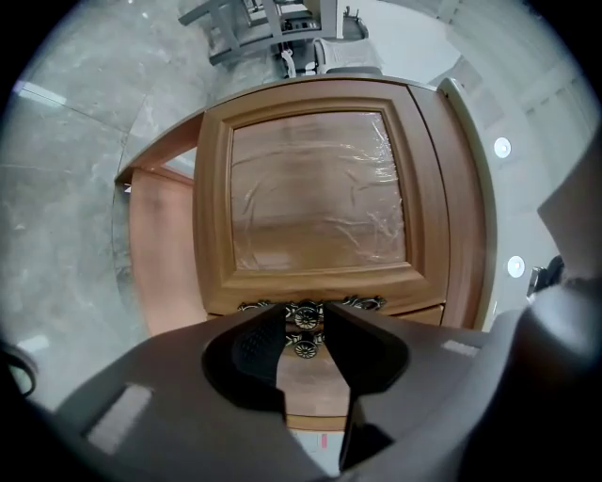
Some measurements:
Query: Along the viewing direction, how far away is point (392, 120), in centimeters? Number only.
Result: 10.8
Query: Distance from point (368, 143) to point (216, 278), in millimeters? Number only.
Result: 202
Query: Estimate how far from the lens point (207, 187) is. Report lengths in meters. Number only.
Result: 0.129
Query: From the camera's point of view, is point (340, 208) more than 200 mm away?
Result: no
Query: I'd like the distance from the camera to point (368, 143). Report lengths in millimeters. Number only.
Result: 117
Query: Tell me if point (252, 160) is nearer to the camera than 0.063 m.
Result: no
